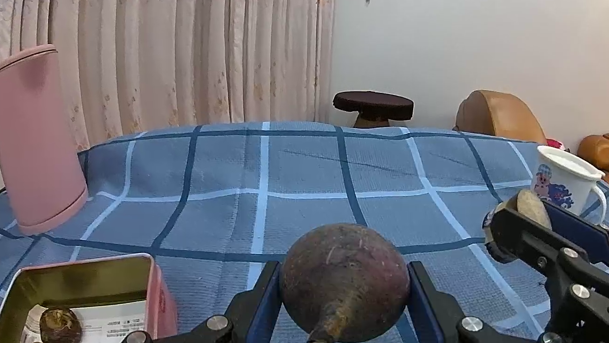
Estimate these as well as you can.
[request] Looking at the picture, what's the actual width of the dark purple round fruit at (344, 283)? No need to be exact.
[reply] 5cm
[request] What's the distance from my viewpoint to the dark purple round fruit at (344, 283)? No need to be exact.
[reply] 9cm
